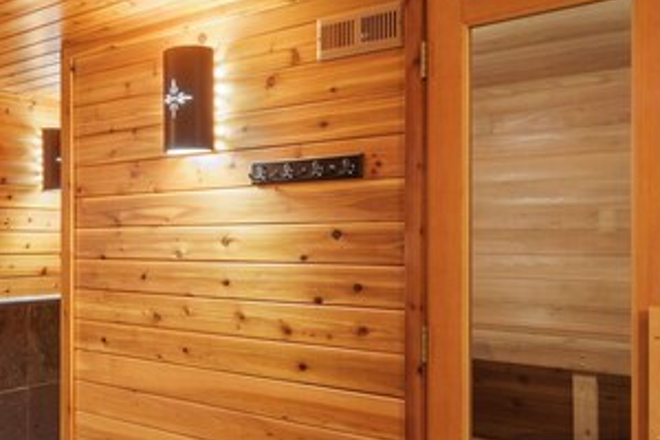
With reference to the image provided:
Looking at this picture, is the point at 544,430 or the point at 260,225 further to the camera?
the point at 260,225

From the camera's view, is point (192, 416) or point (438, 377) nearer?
point (438, 377)

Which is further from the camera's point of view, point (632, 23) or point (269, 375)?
point (269, 375)

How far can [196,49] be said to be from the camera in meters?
2.74

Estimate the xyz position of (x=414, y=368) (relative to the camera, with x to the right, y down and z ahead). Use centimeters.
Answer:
(25, 46, 231)

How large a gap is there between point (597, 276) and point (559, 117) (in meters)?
0.45

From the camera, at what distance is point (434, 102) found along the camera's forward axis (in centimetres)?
234

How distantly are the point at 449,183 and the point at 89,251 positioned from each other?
164 centimetres

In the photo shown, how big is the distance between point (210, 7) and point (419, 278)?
4.21ft

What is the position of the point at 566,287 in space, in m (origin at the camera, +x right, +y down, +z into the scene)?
(0.65, 0.20, 2.24)

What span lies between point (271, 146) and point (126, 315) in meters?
0.98

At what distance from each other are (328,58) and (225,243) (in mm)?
742

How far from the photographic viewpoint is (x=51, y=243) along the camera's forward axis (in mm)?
4541

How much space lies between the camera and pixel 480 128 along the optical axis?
2315 millimetres

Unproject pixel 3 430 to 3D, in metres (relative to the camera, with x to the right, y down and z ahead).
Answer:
(-1.89, 1.22, 4.02)

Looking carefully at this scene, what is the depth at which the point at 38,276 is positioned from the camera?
445cm

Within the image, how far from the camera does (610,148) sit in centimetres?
215

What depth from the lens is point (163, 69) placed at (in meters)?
2.84

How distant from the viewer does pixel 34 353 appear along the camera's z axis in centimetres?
420

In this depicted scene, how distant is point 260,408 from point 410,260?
781mm

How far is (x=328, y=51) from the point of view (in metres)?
2.53
